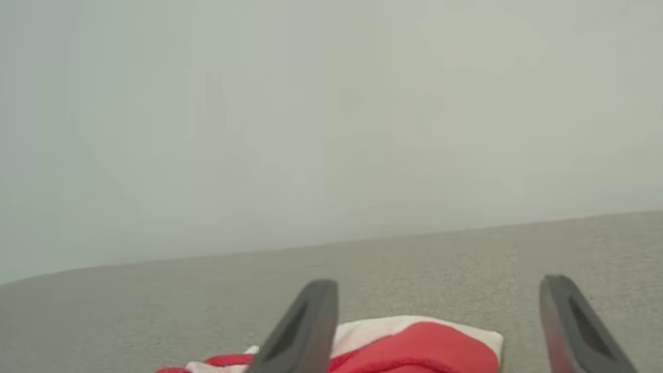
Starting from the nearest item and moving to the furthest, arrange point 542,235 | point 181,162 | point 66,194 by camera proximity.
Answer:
point 542,235 → point 181,162 → point 66,194

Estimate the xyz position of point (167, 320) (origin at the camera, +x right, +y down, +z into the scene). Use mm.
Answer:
(-121, 101, 404)

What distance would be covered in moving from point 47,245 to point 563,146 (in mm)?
741

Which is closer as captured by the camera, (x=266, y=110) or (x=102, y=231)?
(x=266, y=110)

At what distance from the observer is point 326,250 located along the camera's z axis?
0.453 metres

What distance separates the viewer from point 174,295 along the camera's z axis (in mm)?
446

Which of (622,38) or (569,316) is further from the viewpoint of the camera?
(622,38)

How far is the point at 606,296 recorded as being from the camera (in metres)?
0.262

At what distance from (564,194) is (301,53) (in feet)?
1.027

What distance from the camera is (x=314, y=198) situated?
0.637 metres

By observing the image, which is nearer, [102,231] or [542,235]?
[542,235]

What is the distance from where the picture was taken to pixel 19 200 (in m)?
0.825

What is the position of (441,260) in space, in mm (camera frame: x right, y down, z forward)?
(80, 53, 365)

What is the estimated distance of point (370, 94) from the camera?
56.3 cm

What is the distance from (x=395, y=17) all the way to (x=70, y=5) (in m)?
0.371

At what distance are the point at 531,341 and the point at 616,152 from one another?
31.5 centimetres

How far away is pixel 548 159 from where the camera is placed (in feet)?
1.662

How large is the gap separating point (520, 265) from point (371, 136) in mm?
288

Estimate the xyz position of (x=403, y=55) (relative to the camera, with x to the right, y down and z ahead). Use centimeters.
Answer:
(7.4, -13.1, 53.5)

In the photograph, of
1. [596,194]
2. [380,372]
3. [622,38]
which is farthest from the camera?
[596,194]

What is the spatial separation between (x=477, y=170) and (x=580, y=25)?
0.566 ft

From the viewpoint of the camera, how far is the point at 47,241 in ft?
2.755

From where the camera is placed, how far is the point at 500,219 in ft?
1.802
